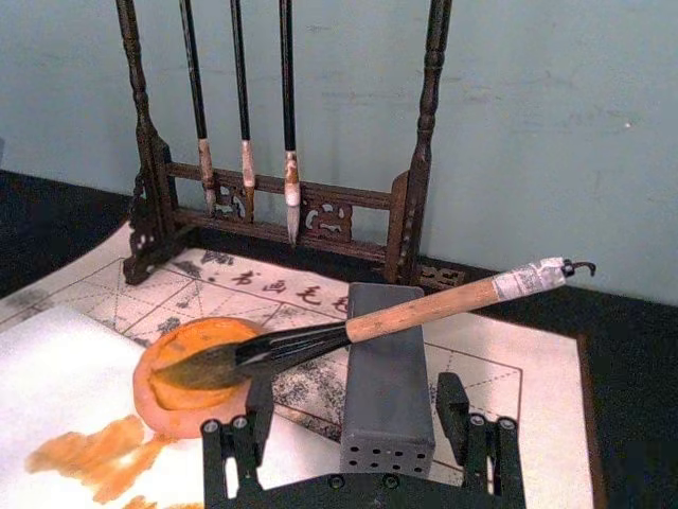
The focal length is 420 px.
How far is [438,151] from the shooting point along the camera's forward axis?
0.408 m

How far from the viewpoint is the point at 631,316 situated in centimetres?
36.7

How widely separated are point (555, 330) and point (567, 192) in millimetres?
127

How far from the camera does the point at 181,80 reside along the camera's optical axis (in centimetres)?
48.8

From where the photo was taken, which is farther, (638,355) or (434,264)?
(434,264)

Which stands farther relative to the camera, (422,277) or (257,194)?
(257,194)

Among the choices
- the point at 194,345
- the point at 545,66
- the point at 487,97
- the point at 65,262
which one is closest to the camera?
the point at 194,345

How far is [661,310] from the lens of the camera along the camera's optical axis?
1.229 feet

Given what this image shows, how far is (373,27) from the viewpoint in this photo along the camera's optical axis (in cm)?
38.0

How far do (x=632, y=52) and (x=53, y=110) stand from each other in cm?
69.8

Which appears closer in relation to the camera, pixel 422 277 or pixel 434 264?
pixel 422 277

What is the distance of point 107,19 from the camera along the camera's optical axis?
0.492 metres

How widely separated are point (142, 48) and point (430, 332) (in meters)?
0.460

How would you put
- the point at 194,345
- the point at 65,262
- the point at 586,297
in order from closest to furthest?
the point at 194,345, the point at 586,297, the point at 65,262

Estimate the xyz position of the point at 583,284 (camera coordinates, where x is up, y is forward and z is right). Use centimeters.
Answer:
(-2.9, 40.9, 24.4)

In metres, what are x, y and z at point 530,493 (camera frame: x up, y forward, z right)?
(-0.131, 0.227, 0.106)

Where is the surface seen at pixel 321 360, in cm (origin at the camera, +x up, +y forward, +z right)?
(-7.9, 31.3, -1.1)

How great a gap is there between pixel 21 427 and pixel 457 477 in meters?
0.268

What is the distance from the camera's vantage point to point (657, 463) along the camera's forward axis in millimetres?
245

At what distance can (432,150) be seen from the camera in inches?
16.13

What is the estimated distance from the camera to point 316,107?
1.437ft

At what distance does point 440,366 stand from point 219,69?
38.8 cm

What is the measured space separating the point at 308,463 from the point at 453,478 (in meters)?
0.084
